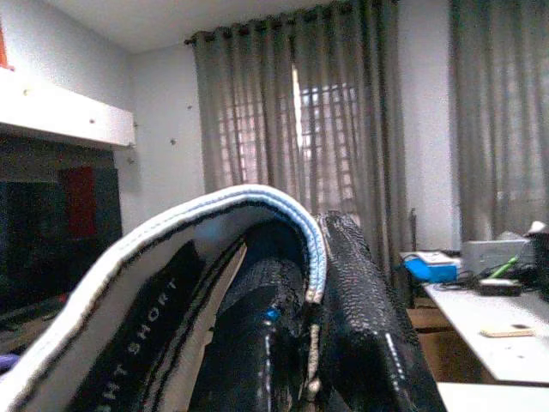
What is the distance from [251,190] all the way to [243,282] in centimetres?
2.3

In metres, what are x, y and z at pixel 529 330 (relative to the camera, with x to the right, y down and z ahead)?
(0.709, 0.356, 0.956)

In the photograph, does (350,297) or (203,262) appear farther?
(203,262)

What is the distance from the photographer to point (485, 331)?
960mm

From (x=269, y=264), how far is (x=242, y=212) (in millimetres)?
16

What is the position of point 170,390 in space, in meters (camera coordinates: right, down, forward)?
(-0.025, 0.046, 0.084)

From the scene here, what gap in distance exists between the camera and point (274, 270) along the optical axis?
0.069 meters

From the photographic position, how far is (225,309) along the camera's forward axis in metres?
0.065

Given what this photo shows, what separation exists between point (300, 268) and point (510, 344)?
1.083 meters

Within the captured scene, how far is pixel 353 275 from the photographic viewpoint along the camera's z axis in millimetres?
64

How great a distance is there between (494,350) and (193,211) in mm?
1042

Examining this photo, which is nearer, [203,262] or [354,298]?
[354,298]

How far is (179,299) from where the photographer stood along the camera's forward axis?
0.085 metres

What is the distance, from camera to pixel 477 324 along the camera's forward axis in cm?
102.9

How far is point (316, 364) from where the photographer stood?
0.201ft

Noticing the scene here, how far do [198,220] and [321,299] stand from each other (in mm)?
32

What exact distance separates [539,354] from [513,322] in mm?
192

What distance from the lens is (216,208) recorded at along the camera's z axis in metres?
0.078

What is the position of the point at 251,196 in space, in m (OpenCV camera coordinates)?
(-0.005, -0.001, 0.077)

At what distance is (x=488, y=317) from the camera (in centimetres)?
107.1
